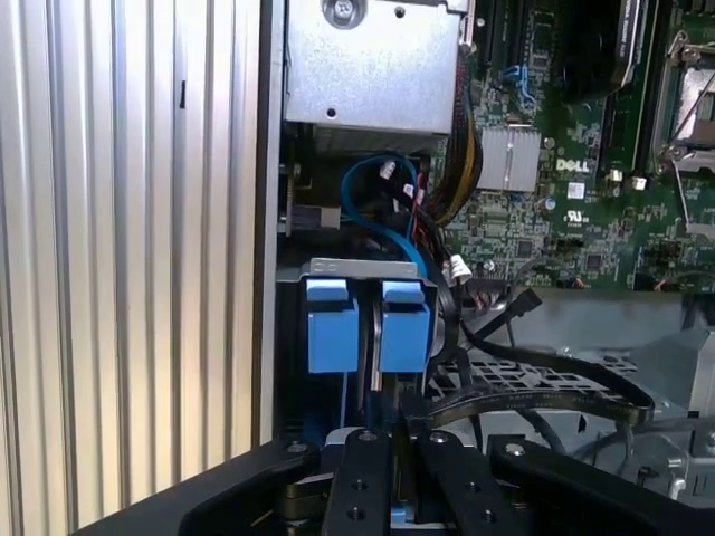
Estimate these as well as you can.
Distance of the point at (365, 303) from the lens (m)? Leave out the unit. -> 0.190
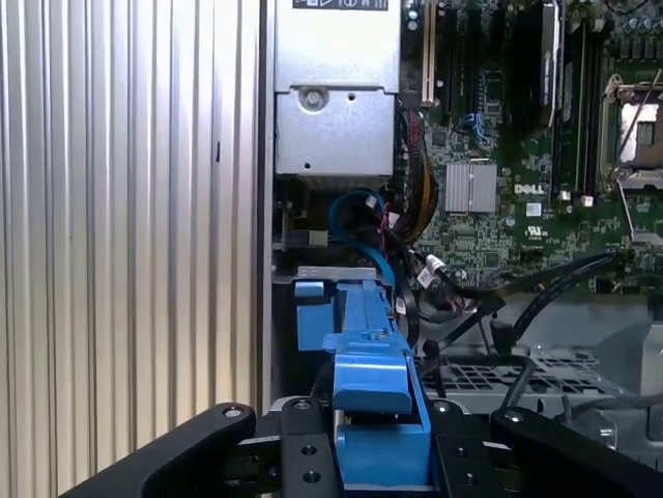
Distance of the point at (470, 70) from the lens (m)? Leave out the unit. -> 0.353
